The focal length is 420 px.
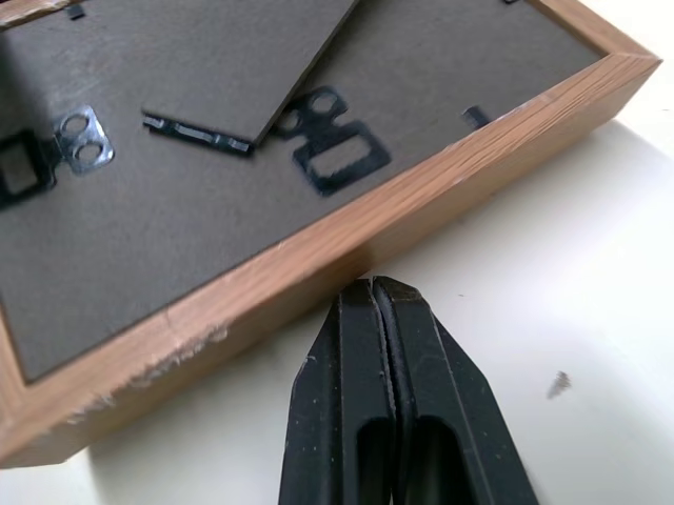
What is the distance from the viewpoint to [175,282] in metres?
0.08

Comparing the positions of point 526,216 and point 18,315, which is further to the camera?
point 526,216

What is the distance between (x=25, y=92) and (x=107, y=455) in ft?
0.32

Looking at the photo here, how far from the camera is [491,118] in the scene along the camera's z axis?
0.10 meters

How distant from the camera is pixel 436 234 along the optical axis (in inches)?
4.47

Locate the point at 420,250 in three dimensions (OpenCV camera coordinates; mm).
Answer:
(24, 0, 112)

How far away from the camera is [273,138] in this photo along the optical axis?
9.9cm

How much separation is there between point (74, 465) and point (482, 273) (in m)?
0.11

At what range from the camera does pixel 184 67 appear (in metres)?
0.11

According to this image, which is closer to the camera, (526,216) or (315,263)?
(315,263)

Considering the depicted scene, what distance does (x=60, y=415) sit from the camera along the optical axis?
69mm

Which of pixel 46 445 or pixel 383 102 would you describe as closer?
pixel 46 445

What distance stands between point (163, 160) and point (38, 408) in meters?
0.06

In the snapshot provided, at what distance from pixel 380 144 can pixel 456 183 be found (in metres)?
0.02

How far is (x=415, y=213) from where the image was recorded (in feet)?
0.29

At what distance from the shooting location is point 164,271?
3.25 inches

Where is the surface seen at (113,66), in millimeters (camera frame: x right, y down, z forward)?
(-60, -51, 113)

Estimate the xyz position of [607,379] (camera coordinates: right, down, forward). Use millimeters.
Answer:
(63, 29, 94)

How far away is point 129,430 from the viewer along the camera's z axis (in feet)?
0.31

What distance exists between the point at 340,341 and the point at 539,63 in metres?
0.09
